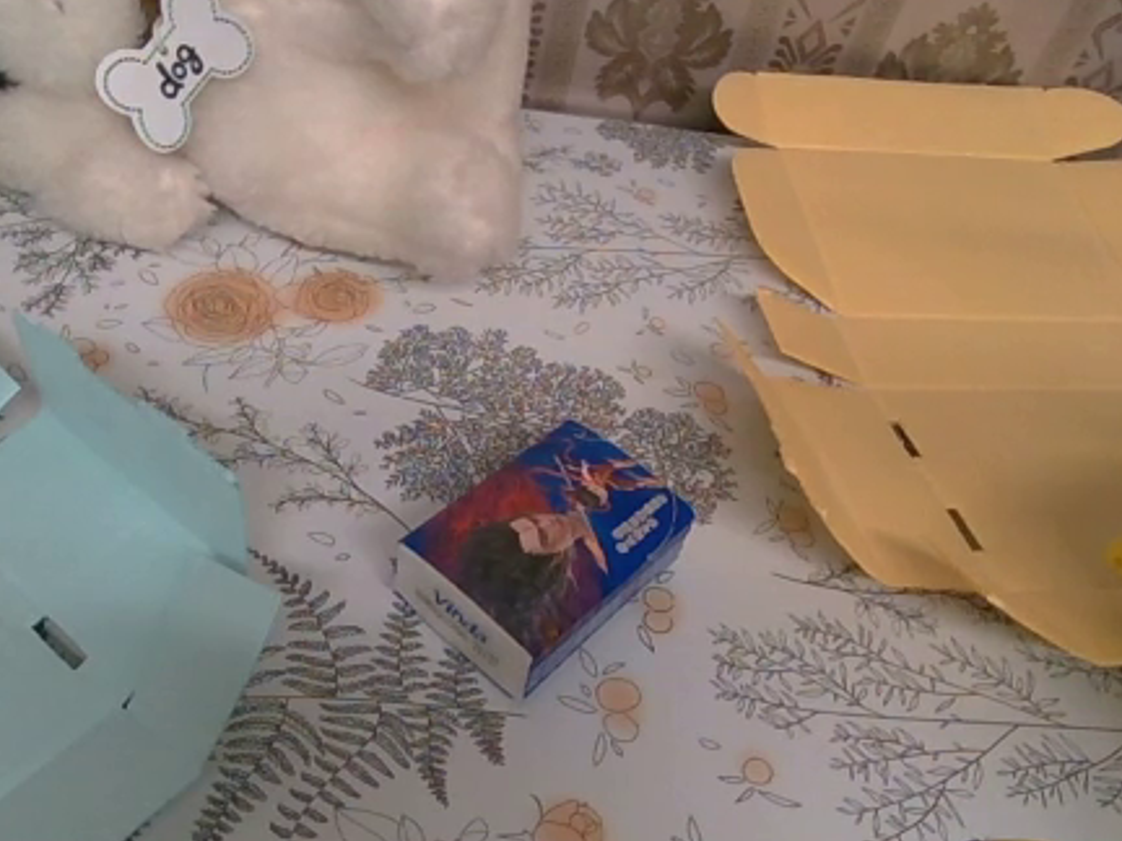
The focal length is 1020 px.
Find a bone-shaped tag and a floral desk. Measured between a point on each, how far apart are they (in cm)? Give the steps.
Bone-shaped tag: at (172, 68), depth ≈ 32.9 cm
Floral desk: at (375, 834), depth ≈ 25.9 cm
Difference across the image ≈ 23.9 cm
Depth difference = 32.9 - 25.9 = 7.0 cm
Distance = √(difference across the image² + depth difference²) = √(23.9² + 7.0²) = 24.9 cm
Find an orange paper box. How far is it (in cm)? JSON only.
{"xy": [972, 393], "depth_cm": 38.4}
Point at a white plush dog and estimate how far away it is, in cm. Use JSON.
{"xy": [297, 55], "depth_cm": 32.3}
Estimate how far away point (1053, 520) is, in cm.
34.0
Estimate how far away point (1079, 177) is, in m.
0.459
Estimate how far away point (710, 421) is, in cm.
36.0
